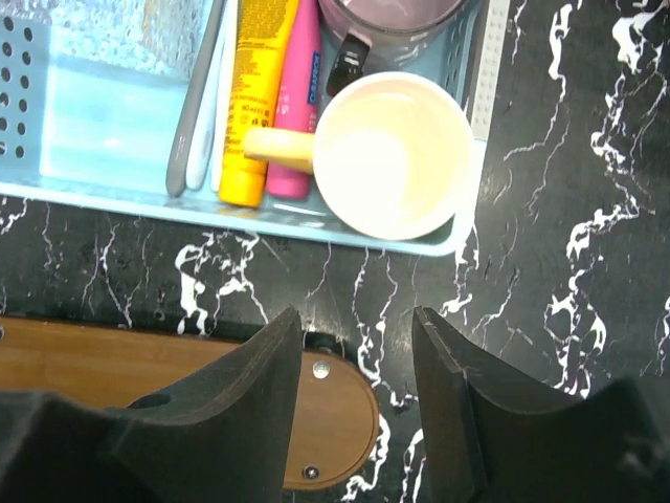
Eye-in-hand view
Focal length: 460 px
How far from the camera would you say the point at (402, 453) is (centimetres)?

34.7 cm or so.

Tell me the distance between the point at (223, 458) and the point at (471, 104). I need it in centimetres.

About 22.6 cm apart.

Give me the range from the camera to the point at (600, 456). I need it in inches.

Approximately 1.6 in.

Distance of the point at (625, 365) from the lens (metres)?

Estimated at 0.340 m.

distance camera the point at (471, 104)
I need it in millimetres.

It's about 245 mm away.

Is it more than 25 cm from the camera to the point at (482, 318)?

Yes.

